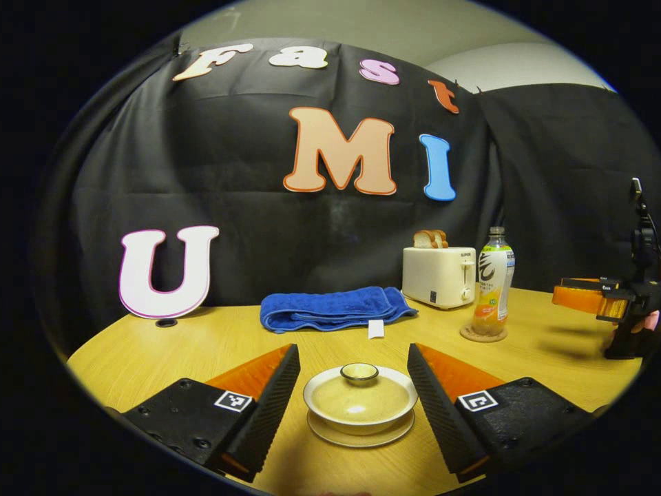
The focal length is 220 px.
How far is the teacup at <359, 398> to the surface at <420, 318>? Answer in meters.
=> Roughly 0.347m
what is distance of the surface at <396, 261> to the camera
Answer in meters.
=> Roughly 0.670m
Camera-to-table at <203, 345> range? Answer in meters.
=> Roughly 0.293m
